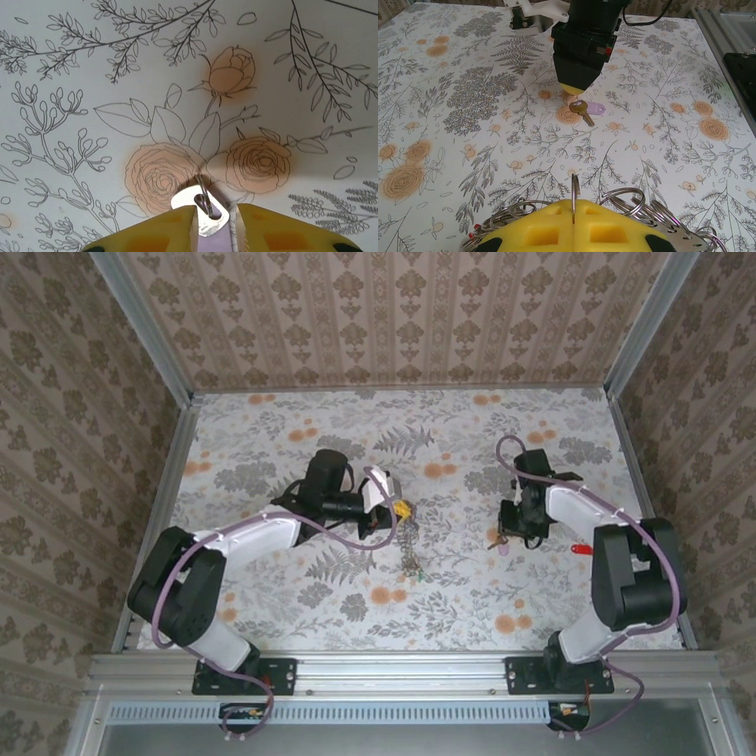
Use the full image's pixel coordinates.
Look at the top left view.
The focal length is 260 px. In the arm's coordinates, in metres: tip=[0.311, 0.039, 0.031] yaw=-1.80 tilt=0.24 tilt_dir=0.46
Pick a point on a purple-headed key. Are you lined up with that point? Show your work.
Purple-headed key: pixel (213, 226)
Where the gripper would land: (223, 186)
Offset right in the image ~ -0.004 m
Offset up in the image ~ -0.021 m
Image right, in the arm's axes = (cos(yaw), sin(yaw)) = (cos(-1.80), sin(-1.80)) = (-0.227, -0.974)
Image up, in the arm's axes = (-sin(yaw), cos(yaw)) = (0.974, -0.227)
Move = offset right * image right + offset up * image up = -0.004 * (-0.227, -0.974) + (-0.021) * (0.974, -0.227) = (-0.020, 0.009) m
New position = tip + move = (0.311, 0.039) + (-0.020, 0.009) = (0.291, 0.048) m
Length of the move = sqrt((-0.020)**2 + 0.009**2) = 0.022 m
Lined up (within 0.02 m)? 0.022 >= 0.02, so no
